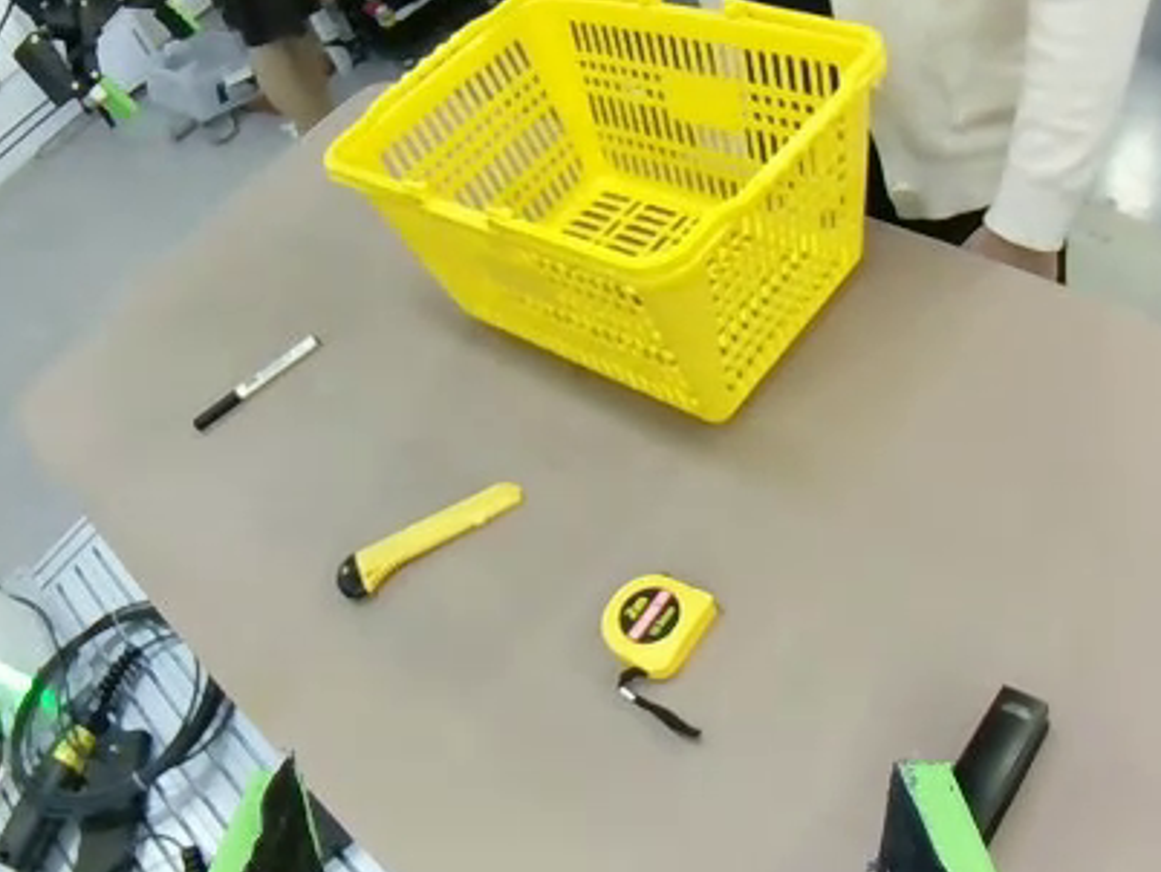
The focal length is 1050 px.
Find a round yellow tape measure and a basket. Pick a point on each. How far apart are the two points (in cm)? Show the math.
Round yellow tape measure: pixel (659, 616), depth ≈ 62.4 cm
Basket: pixel (622, 168), depth ≈ 90.8 cm
Offset across the image ≈ 35.2 cm
Depth offset = 90.8 - 62.4 = 28.4 cm
Distance = sqrt(offset across the image^2 + depth offset^2) = sqrt(35.2^2 + 28.4^2) = 45.2 cm
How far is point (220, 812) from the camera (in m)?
0.83
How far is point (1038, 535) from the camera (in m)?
0.59
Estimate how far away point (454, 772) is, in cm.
62.5
